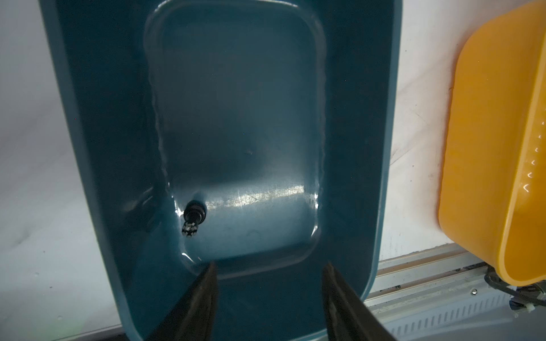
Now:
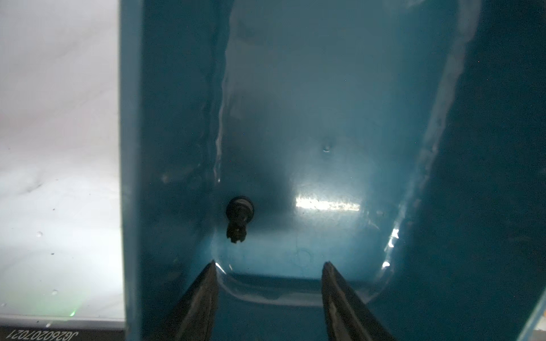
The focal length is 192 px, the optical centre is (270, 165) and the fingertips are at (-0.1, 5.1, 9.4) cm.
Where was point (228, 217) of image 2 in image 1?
[187, 221]
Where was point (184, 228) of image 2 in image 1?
[152, 238]
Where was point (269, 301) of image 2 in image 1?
[236, 274]
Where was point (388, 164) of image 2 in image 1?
[297, 153]
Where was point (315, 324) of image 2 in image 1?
[278, 282]
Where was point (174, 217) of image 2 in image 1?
[142, 233]
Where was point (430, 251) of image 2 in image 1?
[334, 206]
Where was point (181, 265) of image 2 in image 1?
[157, 268]
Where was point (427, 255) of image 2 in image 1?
[333, 210]
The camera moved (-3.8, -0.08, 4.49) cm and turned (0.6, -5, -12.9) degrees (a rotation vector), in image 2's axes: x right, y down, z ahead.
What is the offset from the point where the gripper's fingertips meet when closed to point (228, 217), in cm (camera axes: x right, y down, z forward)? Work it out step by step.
Same point in image 1: (187, 221)
Lens distortion: small
Without the rotation = (187, 221) rotated by (-0.6, 5, 12.9) degrees = (196, 204)
Disparity in x = 196 − 228 = -32 px
Pixels from centre = 196 − 270 = -74 px
Depth = (focal length × move right − pixels from centre × move ahead) / disparity = (192 × (-3.8) − (-74) × 4.49) / (-32) = (-729.6 − (-332.26)) / (-32) = -397.34 / (-32) = 12.4 cm
Right of the camera ≈ -2.7 cm
Down from the camera ≈ 3.1 cm
From the fingertips = (right, down, depth) − fingertips = (-2.7, 3.1, 12.4) − (-0.1, 5.1, 9.4) = (-2.6, -2.0, 3.0) cm
Would closing now pinch that exact spot? no
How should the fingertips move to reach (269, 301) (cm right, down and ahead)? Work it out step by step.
Same point in image 1: (236, 274)
Lens distortion: small
Without the rotation = (236, 274) rotated by (-0.6, 5, 12.9) degrees = (229, 266)
Disparity in x = 229 − 269 = -40 px
Pixels from centre = 229 − 270 = -41 px
Depth = (focal length × move right − pixels from centre × move ahead) / disparity = (192 × (-3.8) − (-41) × 4.49) / (-40) = (-729.6 − (-184.09)) / (-40) = -545.51 / (-40) = 13.6 cm
Right of the camera ≈ -0.1 cm
Down from the camera ≈ 9.0 cm
From the fingertips = (right, down, depth) − fingertips = (-0.1, 9.0, 13.6) − (-0.1, 5.1, 9.4) = (0.0, 3.9, 4.2) cm
Would closing now pinch that exact spot? no
